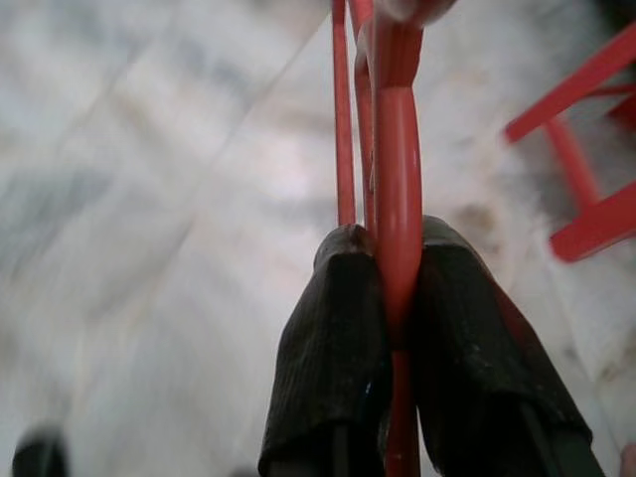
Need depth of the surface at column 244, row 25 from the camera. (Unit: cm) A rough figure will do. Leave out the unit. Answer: 90
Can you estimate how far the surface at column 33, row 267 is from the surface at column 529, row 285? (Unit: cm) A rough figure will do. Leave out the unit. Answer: 91
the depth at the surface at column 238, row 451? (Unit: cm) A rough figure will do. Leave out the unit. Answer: 60
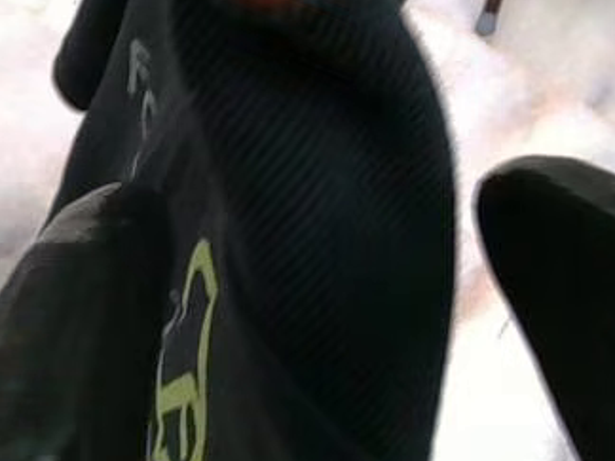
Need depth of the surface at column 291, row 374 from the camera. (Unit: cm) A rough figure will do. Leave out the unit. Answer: 8
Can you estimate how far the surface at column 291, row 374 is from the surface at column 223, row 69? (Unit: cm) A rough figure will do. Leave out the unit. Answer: 3
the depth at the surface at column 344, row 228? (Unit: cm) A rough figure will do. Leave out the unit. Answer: 8
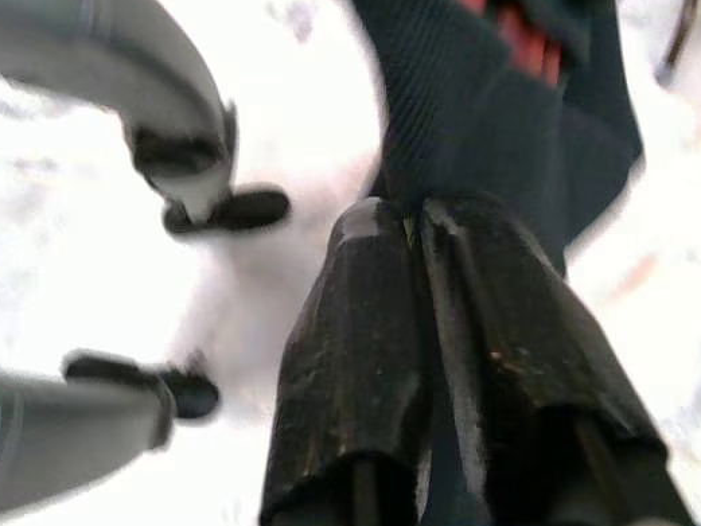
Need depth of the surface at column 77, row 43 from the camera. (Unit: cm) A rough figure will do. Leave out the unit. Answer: 30
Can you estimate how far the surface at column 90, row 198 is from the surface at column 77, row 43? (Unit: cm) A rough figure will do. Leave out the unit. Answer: 55
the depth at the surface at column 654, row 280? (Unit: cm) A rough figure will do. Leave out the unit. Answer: 86
